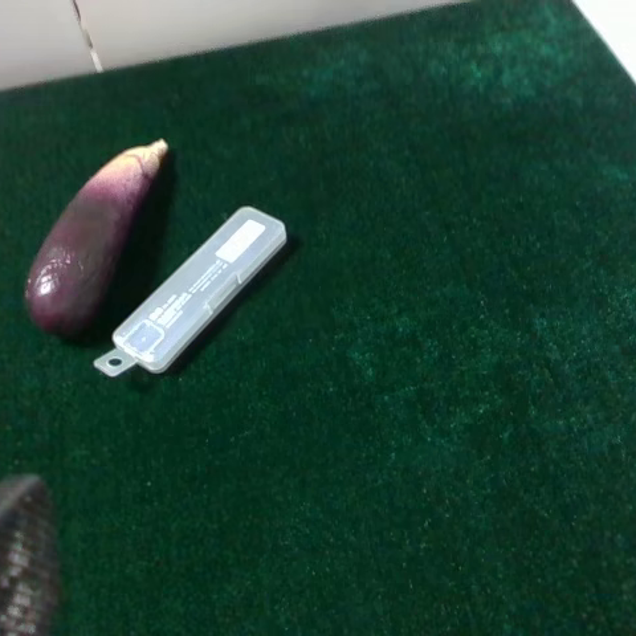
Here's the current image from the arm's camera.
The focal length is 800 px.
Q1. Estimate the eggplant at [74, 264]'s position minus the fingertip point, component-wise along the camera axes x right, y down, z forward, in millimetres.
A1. [-151, -64, 343]

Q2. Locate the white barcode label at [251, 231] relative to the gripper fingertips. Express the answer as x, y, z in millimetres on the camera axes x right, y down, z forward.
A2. [-54, -88, 381]

